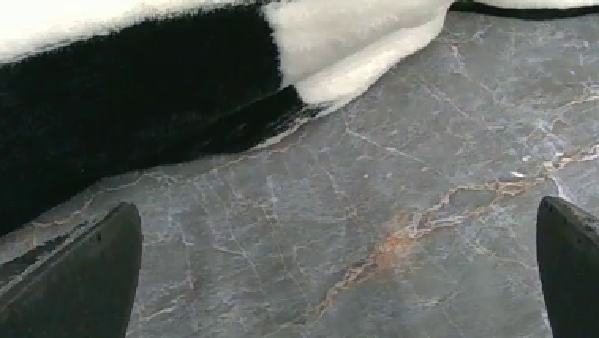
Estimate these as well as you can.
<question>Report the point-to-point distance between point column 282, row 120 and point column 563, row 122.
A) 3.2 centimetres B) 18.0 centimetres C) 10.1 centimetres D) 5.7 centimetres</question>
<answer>C</answer>
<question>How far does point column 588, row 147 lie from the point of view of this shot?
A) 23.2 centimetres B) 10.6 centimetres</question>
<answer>A</answer>
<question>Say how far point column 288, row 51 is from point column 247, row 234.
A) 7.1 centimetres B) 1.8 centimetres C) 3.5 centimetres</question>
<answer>A</answer>
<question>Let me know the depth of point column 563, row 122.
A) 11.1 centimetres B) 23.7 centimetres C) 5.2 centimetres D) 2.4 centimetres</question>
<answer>B</answer>
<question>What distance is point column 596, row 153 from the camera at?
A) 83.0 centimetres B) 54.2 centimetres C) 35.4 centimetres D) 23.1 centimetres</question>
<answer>D</answer>
